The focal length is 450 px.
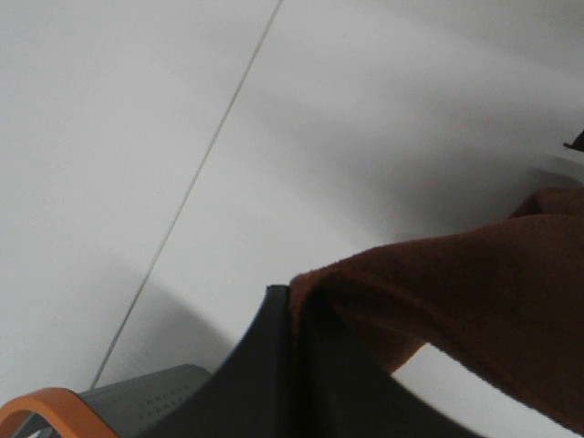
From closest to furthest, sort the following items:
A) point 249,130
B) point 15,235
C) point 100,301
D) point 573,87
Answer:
1. point 573,87
2. point 249,130
3. point 100,301
4. point 15,235

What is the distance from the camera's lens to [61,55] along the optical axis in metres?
0.636

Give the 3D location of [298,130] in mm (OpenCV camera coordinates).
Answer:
(9, -72, 474)

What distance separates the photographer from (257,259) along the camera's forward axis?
0.474 meters

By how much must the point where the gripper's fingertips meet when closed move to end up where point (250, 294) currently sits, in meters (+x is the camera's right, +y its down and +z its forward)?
(-0.042, 0.068, 0.352)

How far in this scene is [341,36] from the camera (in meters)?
0.468

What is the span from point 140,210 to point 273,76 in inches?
8.86

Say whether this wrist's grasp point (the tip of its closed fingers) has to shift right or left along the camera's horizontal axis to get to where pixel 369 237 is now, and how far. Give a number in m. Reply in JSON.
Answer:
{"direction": "right", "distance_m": 0.075}

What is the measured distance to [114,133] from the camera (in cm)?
57.7

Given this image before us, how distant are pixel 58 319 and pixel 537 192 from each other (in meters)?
0.558

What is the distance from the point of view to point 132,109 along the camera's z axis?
57.1 cm

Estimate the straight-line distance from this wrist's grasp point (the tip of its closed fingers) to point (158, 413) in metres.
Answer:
0.297

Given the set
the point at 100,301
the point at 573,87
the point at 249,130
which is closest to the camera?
the point at 573,87

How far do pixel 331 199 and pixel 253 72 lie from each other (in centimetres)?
17.4

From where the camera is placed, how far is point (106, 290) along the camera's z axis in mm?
551

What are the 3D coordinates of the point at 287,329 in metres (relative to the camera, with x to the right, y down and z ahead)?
(-0.001, 0.028, 0.095)

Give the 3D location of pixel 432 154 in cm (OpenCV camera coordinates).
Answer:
(13.0, -4.1, 41.6)

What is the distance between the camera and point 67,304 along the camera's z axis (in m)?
0.573

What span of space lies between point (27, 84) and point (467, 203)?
2.026 feet

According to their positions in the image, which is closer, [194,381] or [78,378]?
[194,381]

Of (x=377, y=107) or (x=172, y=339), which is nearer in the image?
(x=377, y=107)

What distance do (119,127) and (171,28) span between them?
13.9cm

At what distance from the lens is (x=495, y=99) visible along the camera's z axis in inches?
15.76

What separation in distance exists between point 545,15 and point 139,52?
0.454m

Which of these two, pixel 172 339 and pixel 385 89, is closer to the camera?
pixel 385 89

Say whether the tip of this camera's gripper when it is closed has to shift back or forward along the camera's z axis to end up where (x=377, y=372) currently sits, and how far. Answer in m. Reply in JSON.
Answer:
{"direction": "back", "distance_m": 0.044}

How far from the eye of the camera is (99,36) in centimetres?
61.1
